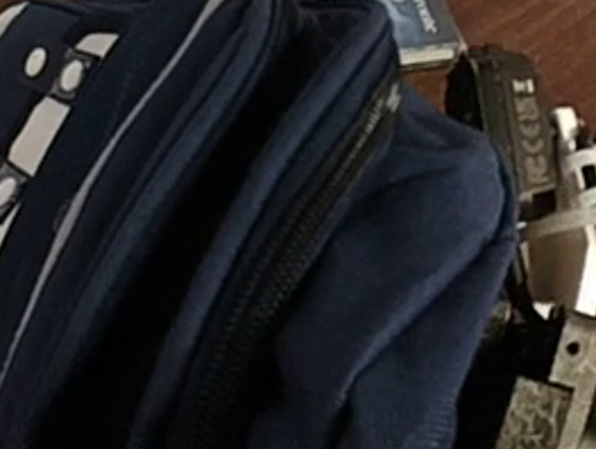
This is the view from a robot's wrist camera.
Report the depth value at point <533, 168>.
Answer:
Point <533, 168> sits about 0.207 m away.
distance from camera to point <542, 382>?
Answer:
Close to 0.166 m.
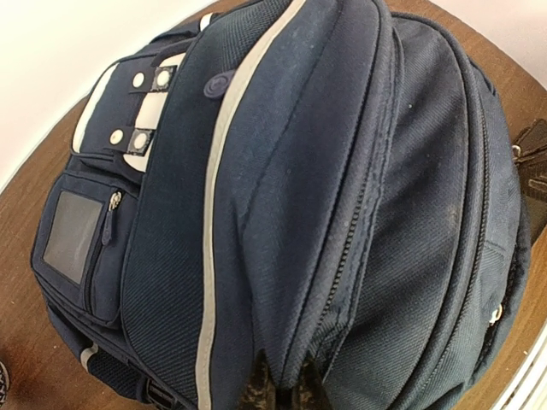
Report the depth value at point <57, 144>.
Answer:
Point <57, 144> sits about 0.349 m away.
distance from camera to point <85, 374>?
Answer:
Close to 0.252 m.
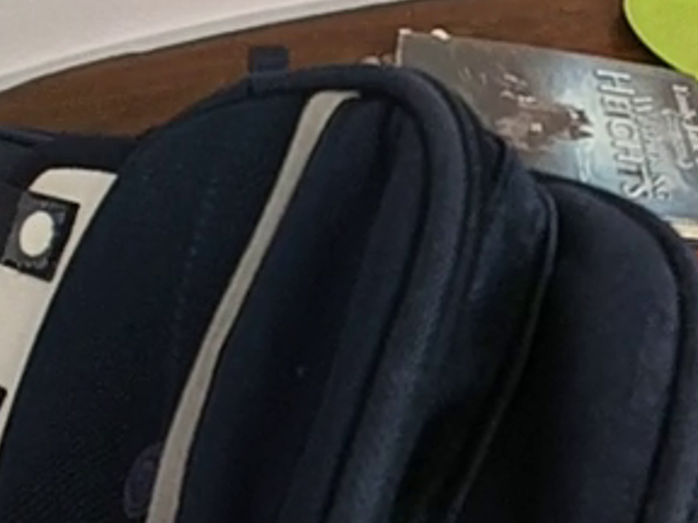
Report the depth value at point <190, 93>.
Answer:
Point <190, 93> sits about 0.520 m away.
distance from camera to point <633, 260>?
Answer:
Close to 0.091 m.
